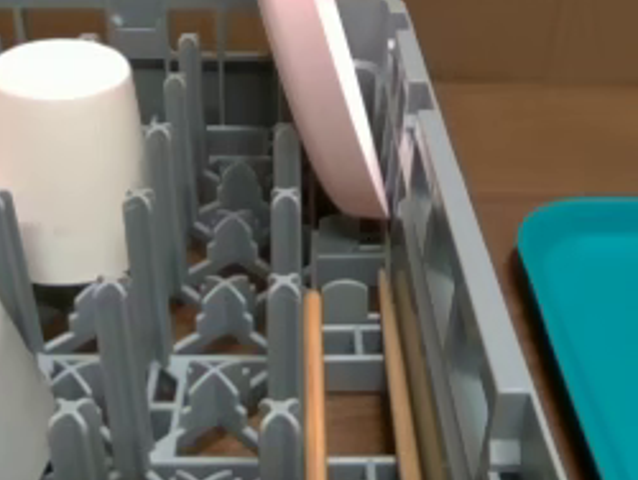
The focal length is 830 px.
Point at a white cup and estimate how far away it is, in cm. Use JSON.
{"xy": [62, 103], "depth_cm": 31.2}
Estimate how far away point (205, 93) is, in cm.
50.1
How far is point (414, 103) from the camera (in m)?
0.36
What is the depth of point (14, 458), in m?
0.23
